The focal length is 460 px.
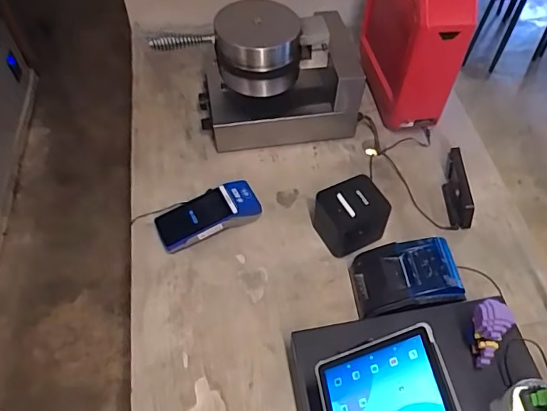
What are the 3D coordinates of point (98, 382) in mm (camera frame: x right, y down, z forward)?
(-555, 568, 1519)

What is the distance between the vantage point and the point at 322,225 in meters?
0.883

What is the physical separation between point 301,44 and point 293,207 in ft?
1.116

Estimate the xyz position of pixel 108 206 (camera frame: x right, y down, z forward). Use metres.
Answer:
(-0.662, 0.009, 1.963)

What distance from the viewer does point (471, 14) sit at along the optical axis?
873mm

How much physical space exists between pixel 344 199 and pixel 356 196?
0.084 feet

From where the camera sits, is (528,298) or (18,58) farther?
(18,58)

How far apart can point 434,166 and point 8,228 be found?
1.591m

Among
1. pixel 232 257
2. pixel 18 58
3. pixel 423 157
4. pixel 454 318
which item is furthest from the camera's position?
pixel 18 58

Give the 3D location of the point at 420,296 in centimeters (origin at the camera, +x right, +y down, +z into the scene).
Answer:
(25.2, 15.5, 76.6)

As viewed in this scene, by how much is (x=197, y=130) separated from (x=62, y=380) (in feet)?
3.189

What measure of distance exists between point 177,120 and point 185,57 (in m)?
0.197

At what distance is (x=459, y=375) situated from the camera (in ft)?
2.248

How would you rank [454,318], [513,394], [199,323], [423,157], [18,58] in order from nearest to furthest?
1. [513,394]
2. [454,318]
3. [199,323]
4. [423,157]
5. [18,58]

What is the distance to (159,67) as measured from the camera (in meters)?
1.261

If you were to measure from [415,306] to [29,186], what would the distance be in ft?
5.775

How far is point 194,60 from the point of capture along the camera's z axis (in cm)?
126.9

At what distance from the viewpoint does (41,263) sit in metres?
1.772

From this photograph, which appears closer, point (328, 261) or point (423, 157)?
point (328, 261)

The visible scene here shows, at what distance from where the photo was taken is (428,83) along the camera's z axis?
99.1 cm

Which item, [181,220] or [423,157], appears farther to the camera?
[423,157]

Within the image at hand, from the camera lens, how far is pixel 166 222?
3.101ft

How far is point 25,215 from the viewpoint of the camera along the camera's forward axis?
1.902 m
